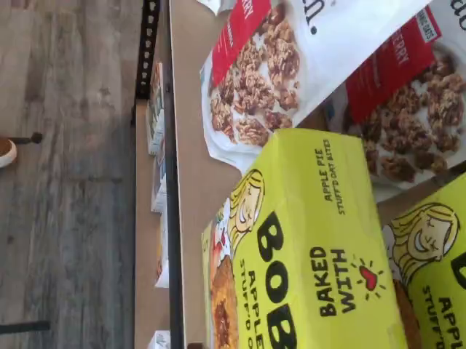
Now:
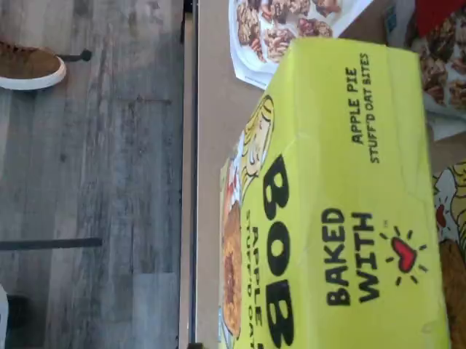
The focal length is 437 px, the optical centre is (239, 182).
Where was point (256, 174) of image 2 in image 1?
[249, 230]
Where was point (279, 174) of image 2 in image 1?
[273, 225]
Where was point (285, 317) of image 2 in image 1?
[288, 332]
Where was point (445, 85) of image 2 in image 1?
[377, 160]
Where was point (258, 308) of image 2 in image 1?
[259, 336]
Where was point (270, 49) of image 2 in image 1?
[241, 133]
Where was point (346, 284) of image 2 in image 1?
[332, 300]
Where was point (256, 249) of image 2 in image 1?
[254, 288]
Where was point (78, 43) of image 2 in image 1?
[29, 126]
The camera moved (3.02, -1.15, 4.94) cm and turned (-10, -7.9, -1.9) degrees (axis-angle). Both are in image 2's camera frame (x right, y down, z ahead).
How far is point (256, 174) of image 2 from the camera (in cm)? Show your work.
Match in image 1: (249, 230)
Lens distortion: small
Without the rotation = (249, 230) rotated by (10, 7.9, 1.9) degrees = (309, 155)
Disparity in x = 309 - 256 = 53 px
Pixels from centre = 309 - 239 = 70 px
Depth = (focal length × move right - pixels from centre × move ahead) / disparity = (437 × 3.02 - 70 × 4.94) / 53 = (1319.74 - 345.8) / 53 = 973.94 / 53 = 18.4 cm
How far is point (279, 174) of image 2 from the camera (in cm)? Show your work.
Match in image 1: (273, 225)
Lens distortion: small
Without the rotation = (273, 225) rotated by (10, 7.9, 1.9) degrees = (334, 151)
Disparity in x = 334 - 279 = 55 px
Pixels from centre = 334 - 239 = 95 px
Depth = (focal length × move right - pixels from centre × move ahead) / disparity = (437 × 3.02 - 95 × 4.94) / 55 = (1319.74 - 469.3) / 55 = 850.44 / 55 = 15.5 cm
